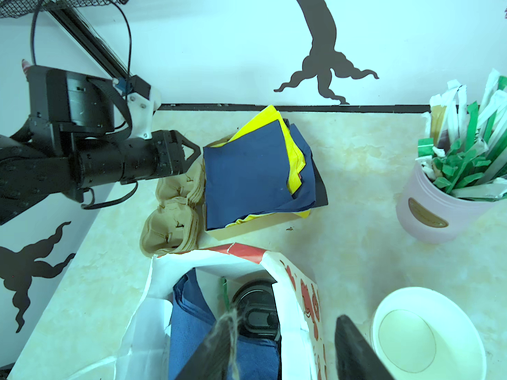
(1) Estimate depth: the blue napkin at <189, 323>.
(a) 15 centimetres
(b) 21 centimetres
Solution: b
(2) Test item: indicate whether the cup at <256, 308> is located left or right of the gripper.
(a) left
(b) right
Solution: a
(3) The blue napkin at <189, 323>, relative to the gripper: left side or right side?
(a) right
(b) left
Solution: b
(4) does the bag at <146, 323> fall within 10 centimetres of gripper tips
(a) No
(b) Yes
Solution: a
